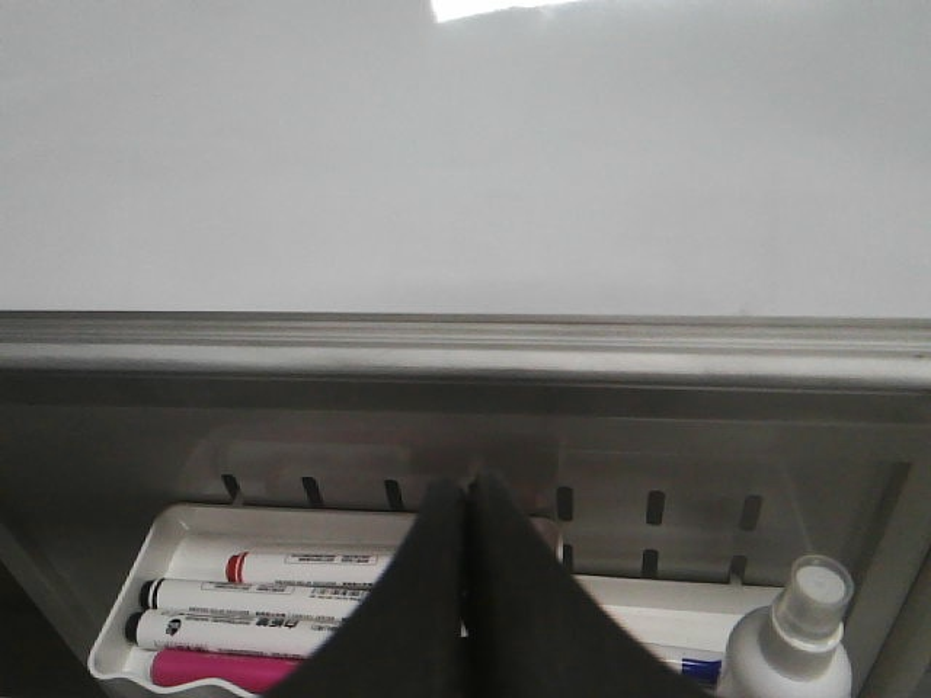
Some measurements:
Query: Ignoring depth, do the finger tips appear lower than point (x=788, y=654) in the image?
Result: no
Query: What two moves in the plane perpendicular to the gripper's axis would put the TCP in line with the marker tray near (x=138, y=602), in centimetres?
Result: 14.8 cm to the left, then 15.6 cm down
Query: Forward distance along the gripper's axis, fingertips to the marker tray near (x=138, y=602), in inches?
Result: 6.4 in
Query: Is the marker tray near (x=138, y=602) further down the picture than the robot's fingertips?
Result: yes
